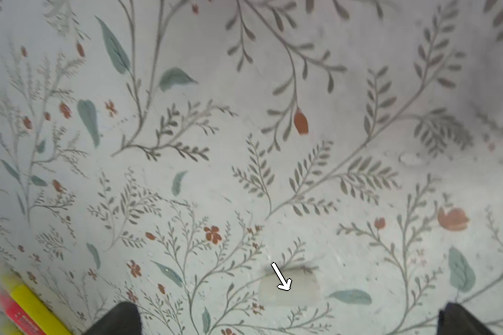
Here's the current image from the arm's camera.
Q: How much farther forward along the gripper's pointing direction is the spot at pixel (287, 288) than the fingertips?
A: approx. 2.9in
